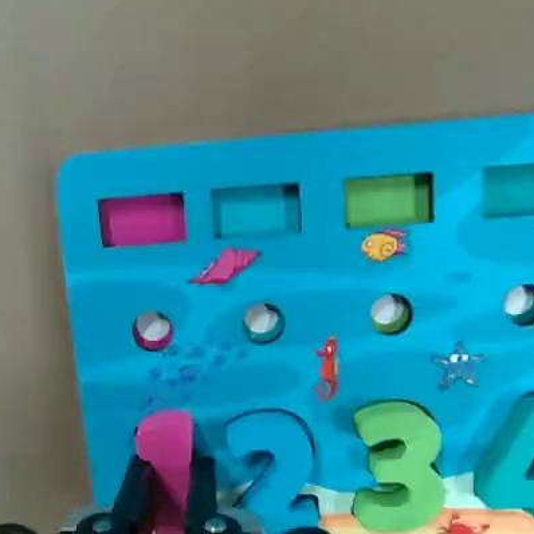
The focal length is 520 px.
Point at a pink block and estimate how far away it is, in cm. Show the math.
Pixel: (133, 220)
Endpoints: (101, 223), (184, 216)
Size in the image = √((184 - 101)² + (223 - 216)²) = 83 px
Physical size ≈ 2.6 cm
Depth = focal length × physical size / size in the image = 520 × 2.6 / 83 = 16.3 cm
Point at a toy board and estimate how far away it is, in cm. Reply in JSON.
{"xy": [380, 311], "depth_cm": 16.5}
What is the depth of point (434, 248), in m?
0.159
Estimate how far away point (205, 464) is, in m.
0.142
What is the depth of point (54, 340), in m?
0.173
